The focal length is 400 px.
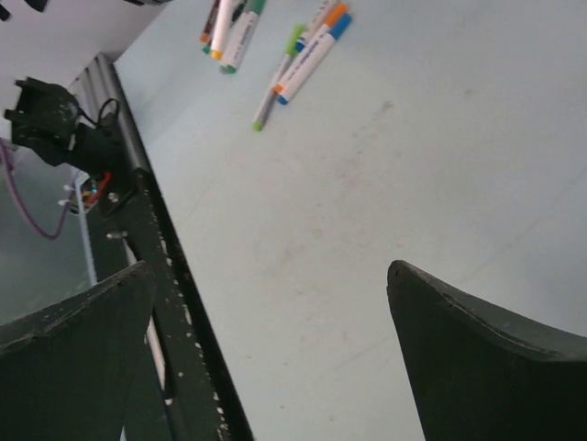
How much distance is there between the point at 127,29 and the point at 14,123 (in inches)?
16.09

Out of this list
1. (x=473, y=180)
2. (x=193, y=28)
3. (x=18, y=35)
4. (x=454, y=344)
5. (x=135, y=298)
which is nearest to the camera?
(x=454, y=344)

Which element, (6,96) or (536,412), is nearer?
(536,412)

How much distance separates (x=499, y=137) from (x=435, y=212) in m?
0.08

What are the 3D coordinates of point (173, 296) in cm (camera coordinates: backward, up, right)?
(-43.0, -8.4, -13.3)

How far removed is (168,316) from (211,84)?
314 mm

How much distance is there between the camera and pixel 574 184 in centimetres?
28.3

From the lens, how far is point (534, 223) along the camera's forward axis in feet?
0.94

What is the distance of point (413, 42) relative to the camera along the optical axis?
15.46 inches

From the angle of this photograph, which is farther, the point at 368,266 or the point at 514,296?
the point at 368,266

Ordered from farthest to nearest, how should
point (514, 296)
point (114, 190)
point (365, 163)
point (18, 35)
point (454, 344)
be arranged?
point (18, 35)
point (114, 190)
point (365, 163)
point (514, 296)
point (454, 344)

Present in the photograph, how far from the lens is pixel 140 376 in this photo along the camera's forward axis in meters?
0.41

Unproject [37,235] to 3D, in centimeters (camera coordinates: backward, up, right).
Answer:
(-62.9, -2.5, -42.6)

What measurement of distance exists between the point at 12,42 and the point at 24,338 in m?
0.84

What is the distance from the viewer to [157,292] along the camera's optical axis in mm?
446

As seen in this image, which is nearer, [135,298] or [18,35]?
[135,298]

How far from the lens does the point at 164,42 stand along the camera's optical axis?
643 mm

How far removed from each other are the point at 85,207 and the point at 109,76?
0.27 m

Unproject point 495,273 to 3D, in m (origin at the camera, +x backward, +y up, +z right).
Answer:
(-0.288, -0.037, 0.143)

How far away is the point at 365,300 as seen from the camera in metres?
0.33

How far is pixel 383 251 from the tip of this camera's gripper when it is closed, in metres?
0.20

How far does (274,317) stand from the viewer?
0.36 meters

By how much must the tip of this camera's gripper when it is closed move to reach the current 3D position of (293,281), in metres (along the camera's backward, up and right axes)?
(-0.217, -0.038, 0.008)

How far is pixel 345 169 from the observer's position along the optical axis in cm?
38.1

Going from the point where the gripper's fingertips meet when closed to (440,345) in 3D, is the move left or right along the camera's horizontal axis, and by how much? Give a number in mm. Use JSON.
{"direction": "right", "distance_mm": 47}

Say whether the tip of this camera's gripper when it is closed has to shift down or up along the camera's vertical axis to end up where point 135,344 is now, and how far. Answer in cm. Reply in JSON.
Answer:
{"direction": "down", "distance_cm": 2.2}

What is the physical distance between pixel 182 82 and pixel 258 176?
0.24 m
